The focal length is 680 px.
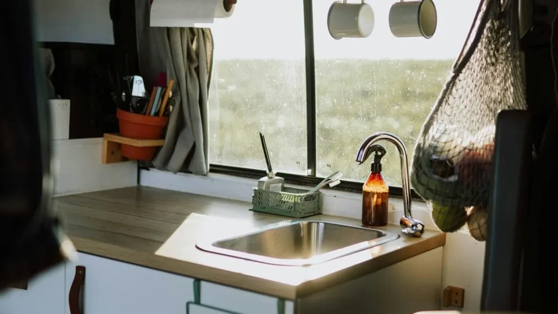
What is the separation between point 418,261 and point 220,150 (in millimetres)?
1157

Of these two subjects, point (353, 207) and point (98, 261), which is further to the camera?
point (353, 207)

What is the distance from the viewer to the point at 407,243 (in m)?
1.98

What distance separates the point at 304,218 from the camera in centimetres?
234

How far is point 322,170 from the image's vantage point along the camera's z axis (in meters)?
2.58

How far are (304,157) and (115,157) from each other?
2.71 feet

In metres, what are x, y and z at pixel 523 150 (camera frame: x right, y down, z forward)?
(0.43, -0.01, 1.19)

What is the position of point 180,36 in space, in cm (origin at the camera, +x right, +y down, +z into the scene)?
(-40, -48, 272)

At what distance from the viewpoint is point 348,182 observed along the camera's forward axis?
96.4 inches

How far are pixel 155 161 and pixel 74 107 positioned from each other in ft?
1.28

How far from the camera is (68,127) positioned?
2705 mm

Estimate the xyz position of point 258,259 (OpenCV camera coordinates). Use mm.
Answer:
(-53, 265, 1765)

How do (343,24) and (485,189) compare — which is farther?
(343,24)

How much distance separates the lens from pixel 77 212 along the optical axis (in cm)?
240

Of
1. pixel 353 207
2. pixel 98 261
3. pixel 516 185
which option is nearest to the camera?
pixel 516 185

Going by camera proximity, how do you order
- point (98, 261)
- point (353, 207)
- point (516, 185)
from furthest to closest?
point (353, 207) → point (98, 261) → point (516, 185)

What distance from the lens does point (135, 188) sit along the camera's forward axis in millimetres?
2928

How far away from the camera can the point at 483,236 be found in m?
1.49

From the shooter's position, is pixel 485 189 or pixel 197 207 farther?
pixel 197 207

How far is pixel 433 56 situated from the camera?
2232 mm

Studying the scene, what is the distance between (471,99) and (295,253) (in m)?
0.96

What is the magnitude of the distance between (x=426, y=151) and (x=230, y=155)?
4.88 ft

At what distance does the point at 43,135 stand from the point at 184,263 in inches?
57.4
